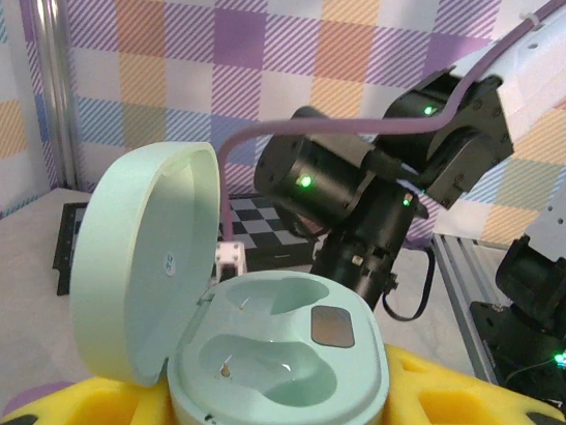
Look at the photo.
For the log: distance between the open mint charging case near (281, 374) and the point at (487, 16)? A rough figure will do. ~28 inches
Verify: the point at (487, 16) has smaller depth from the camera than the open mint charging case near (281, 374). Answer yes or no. no
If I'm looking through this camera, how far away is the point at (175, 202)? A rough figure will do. ~4 inches
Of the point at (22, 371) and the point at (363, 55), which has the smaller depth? the point at (22, 371)
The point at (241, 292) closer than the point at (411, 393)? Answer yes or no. no
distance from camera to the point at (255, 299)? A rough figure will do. ~4 inches
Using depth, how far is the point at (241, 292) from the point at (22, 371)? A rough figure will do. ~16 inches
